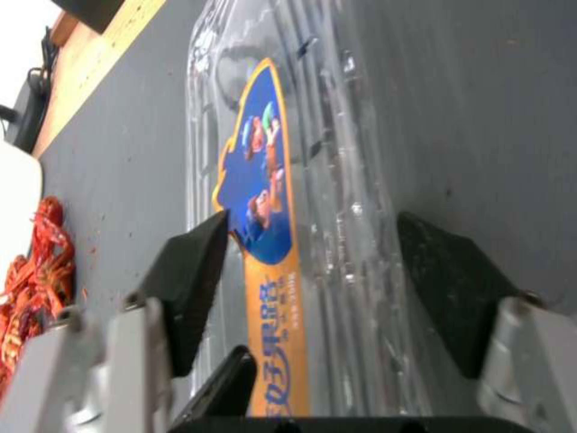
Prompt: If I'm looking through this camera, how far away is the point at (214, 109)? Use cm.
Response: 22.5cm

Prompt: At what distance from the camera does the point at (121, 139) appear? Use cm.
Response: 32.6cm

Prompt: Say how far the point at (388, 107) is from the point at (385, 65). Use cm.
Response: 1.9cm

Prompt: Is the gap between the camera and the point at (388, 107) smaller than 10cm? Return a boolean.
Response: False

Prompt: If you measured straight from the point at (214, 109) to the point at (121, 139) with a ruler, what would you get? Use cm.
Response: 16.5cm

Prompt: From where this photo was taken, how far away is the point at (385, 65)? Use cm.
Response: 14.9cm

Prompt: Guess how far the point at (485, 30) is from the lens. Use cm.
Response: 12.5cm

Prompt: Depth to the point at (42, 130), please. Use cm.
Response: 53.4cm

